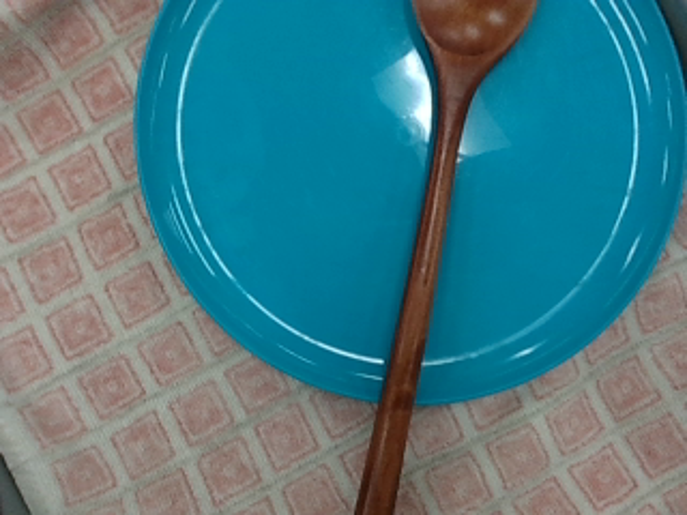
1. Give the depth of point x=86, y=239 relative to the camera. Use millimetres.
225 millimetres
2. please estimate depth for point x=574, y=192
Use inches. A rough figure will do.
9 inches
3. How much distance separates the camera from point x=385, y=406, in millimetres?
202 millimetres
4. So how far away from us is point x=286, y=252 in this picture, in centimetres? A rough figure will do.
22 centimetres
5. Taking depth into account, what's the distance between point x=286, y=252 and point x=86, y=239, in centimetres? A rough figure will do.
7 centimetres
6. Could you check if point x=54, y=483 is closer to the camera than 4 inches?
nope
